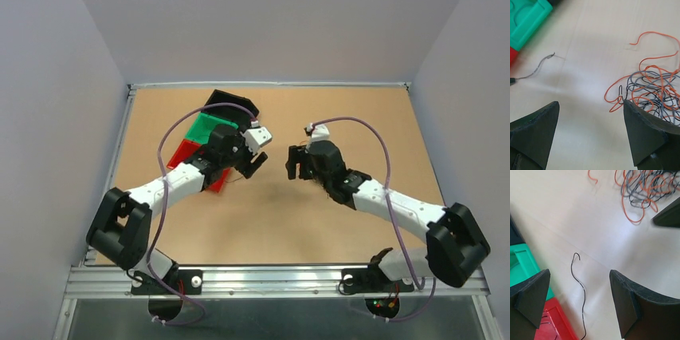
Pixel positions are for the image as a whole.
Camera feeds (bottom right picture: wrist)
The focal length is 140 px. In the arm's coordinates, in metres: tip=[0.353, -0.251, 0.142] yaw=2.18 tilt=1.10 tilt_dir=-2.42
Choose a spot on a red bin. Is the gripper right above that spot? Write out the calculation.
Red bin: at (553, 326)
Where the gripper would land: (594, 277)
Error right in the picture ~ -0.063 m
Error up in the picture ~ -0.080 m
Picture right, in the arm's axes = (cos(yaw), sin(yaw)) = (cos(2.18), sin(2.18)) = (-0.572, 0.820)
Picture up, in the arm's axes = (-sin(yaw), cos(yaw)) = (-0.820, -0.572)
Move = error right * picture right + error up * picture up = -0.063 * (-0.572, 0.820) + (-0.080) * (-0.820, -0.572) = (0.102, -0.006) m
New position = tip + move = (0.353, -0.251) + (0.102, -0.006) = (0.455, -0.257) m
Length of the move = sqrt(0.102**2 + (-0.006)**2) = 0.102 m
Lined up (within 0.02 m)? 0.102 >= 0.02, so no
